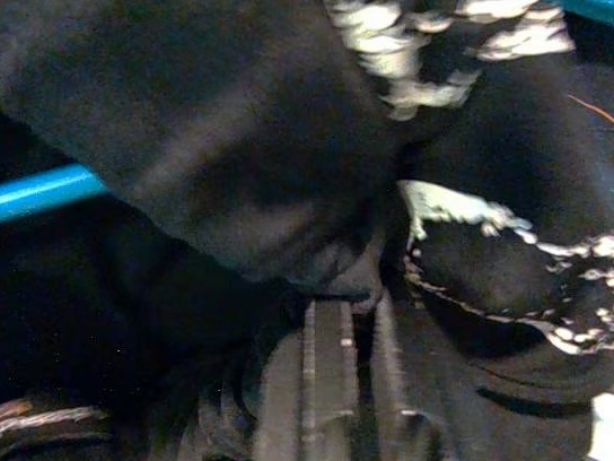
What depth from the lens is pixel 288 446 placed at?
0.216ft

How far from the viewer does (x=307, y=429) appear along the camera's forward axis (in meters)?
0.067

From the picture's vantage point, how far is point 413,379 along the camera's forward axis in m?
0.071

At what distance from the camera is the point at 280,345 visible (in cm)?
7.8

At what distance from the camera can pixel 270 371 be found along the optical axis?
0.074 metres

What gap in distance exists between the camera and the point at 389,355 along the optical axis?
0.248 feet

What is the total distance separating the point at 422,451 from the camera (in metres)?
0.065

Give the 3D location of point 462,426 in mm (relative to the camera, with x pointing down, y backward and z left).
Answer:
(27, -62, -21)

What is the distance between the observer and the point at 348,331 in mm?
80

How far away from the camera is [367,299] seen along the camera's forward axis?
0.080m
